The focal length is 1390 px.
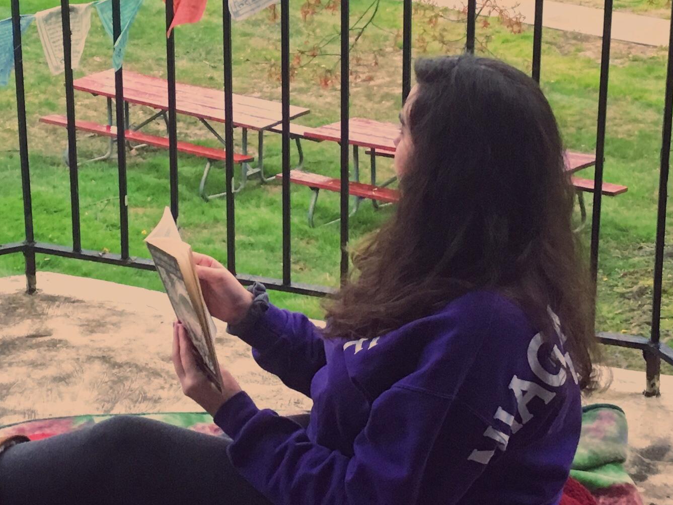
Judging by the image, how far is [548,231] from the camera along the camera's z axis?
1.95 metres

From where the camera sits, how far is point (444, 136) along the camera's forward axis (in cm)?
190

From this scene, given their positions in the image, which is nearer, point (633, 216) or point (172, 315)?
point (172, 315)

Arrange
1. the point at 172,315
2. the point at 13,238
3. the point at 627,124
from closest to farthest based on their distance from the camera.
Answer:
the point at 172,315 → the point at 13,238 → the point at 627,124

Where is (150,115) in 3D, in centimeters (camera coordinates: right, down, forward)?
(-87, -64, 646)

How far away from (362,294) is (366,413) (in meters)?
0.21

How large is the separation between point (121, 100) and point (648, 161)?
10.3ft

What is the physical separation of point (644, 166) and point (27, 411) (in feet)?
12.1

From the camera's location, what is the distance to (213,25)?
7783 mm

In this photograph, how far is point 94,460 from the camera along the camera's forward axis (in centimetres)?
205

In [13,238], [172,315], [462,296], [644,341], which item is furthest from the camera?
[13,238]

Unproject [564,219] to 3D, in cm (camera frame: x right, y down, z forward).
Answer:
(31, -5, 198)

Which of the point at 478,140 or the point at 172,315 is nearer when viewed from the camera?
the point at 478,140

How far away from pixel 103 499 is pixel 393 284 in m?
0.54

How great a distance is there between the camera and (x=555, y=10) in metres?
7.77

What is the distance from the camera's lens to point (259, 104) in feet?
19.7

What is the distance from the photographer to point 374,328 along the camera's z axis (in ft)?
6.39

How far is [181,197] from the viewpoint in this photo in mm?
6019

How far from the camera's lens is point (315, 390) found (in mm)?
2036

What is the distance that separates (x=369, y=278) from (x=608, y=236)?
3874mm

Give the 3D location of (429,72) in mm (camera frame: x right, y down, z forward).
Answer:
(125, -248, 1950)

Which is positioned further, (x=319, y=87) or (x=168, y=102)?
(x=319, y=87)

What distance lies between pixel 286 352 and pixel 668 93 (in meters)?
1.39
